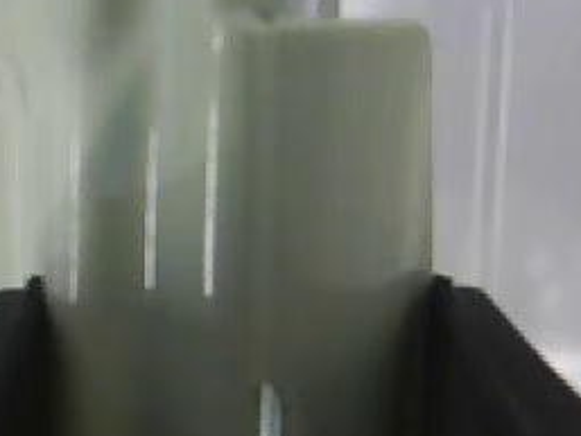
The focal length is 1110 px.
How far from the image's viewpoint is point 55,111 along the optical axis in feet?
0.360

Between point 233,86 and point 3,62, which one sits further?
point 3,62

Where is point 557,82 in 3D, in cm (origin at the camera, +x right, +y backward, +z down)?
(4.6, -19.1, -2.3)

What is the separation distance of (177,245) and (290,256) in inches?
0.41

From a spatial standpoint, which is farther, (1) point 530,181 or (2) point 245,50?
(1) point 530,181

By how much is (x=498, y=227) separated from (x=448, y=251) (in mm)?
14

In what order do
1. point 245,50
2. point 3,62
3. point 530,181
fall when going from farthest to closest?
1. point 530,181
2. point 3,62
3. point 245,50

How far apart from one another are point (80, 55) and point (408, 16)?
11.9 centimetres

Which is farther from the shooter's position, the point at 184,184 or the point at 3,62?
the point at 3,62

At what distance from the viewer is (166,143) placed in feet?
0.328

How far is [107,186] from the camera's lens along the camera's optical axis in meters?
0.104

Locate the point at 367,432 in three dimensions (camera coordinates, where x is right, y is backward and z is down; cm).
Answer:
(0.7, -10.5, 2.0)

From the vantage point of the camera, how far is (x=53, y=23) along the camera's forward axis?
109 millimetres

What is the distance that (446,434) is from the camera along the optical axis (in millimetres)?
104

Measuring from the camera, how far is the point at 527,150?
197mm

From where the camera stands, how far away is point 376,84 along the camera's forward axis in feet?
0.327

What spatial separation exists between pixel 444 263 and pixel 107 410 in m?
0.120

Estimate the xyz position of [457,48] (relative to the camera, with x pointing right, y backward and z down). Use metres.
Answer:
(0.031, -0.205, -0.031)

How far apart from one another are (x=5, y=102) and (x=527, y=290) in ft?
0.362

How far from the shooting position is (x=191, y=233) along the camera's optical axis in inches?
3.92

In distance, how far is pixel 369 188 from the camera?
0.331 ft

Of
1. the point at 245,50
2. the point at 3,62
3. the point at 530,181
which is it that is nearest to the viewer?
the point at 245,50
